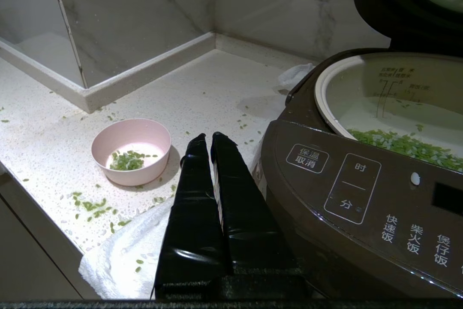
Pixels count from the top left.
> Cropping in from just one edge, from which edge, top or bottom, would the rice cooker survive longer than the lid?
Top.
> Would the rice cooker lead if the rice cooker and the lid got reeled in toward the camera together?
Yes.
